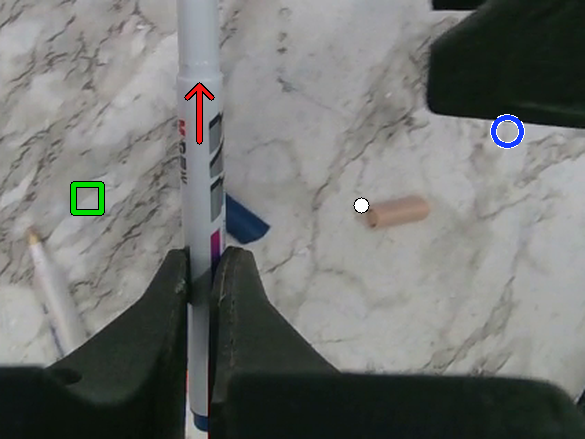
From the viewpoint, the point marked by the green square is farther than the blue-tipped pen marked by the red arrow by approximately 0.134 m.
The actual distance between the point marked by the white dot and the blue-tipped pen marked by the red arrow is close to 0.196 m.
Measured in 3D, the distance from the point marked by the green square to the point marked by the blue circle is 0.232 m.
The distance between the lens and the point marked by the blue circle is 0.345 m.
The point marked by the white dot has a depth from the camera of 0.308 m.
